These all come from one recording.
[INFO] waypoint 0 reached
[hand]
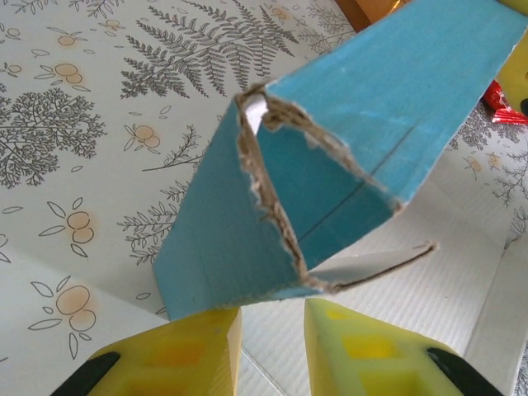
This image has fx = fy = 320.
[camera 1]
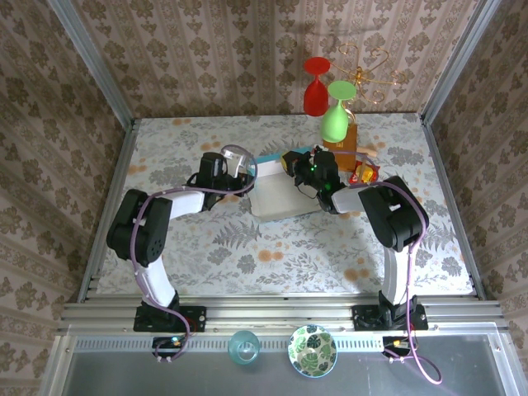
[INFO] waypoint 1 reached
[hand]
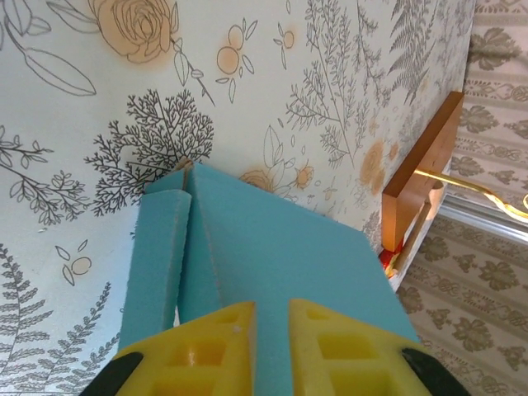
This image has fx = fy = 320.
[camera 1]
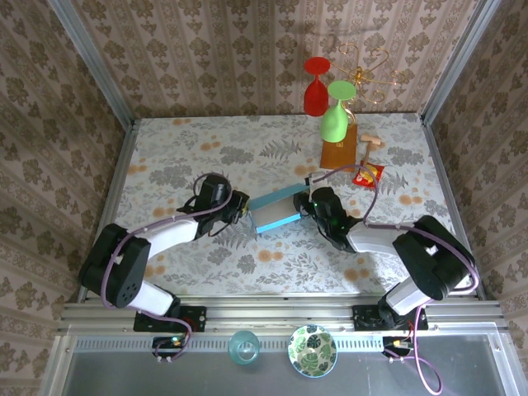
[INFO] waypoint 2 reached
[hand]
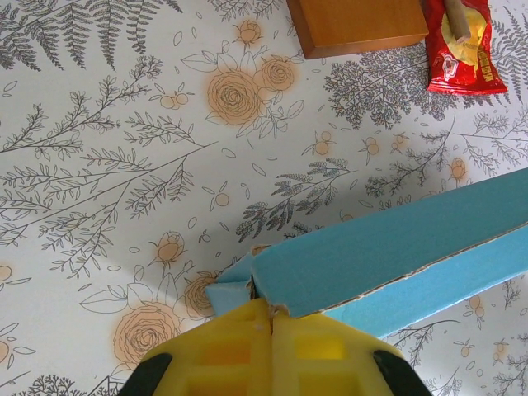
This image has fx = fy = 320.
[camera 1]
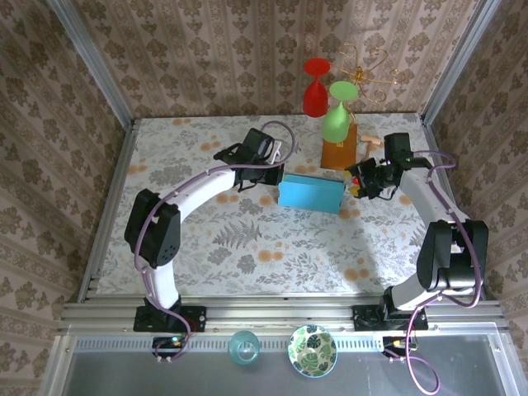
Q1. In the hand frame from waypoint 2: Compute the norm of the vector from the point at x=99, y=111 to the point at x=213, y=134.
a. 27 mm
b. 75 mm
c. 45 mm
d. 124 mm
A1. b

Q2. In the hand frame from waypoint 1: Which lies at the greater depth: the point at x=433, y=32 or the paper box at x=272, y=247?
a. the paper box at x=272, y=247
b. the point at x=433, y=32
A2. b

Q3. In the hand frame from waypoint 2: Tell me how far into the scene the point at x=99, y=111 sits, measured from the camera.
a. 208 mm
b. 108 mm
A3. a

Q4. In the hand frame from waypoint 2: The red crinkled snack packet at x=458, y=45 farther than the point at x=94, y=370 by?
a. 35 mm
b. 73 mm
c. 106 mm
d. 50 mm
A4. c

